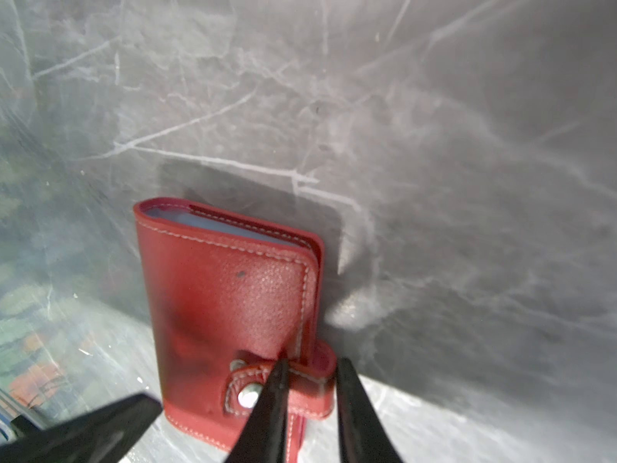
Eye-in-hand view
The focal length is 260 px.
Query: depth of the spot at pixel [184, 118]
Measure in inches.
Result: 3.8 in.
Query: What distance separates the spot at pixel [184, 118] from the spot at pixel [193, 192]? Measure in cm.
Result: 2.7 cm.
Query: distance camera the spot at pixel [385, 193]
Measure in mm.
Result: 75 mm.
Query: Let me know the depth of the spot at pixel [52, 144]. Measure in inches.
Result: 5.4 in.
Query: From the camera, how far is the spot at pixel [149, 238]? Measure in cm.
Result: 9.4 cm.
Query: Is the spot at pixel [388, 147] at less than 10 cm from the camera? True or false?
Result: True.
